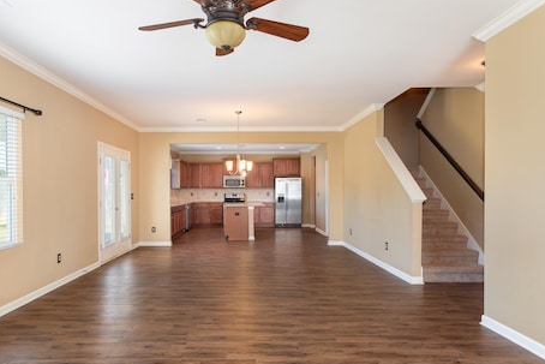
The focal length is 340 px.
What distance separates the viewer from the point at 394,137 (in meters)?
6.85

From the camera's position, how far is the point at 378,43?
3326 mm

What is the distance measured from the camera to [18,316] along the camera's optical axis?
3.01 m

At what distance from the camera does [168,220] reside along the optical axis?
283 inches

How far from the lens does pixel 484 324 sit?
3075mm

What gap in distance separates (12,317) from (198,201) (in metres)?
8.15

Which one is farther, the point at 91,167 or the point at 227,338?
the point at 91,167

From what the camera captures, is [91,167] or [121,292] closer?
[121,292]

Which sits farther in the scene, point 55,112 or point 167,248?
point 167,248

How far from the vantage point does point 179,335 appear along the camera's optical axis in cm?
270

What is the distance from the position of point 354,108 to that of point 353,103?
0.33 metres

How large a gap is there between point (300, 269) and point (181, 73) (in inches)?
126

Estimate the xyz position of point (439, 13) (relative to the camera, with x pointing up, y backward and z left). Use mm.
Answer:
(1311, -2807, -1301)

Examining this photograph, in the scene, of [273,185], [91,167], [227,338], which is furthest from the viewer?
[273,185]

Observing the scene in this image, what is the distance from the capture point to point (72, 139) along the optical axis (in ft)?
14.4

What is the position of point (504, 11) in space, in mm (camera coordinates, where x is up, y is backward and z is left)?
(1308, -2799, -1779)

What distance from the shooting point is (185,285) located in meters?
4.18

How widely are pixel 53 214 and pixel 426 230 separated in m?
5.24

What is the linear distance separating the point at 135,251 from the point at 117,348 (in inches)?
170

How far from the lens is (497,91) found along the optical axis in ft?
9.85

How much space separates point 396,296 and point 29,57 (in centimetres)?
475

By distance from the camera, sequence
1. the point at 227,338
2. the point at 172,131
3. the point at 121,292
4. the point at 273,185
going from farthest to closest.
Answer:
the point at 273,185 → the point at 172,131 → the point at 121,292 → the point at 227,338

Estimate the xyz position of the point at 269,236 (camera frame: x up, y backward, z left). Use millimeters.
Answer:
(-1415, -8712, 99)
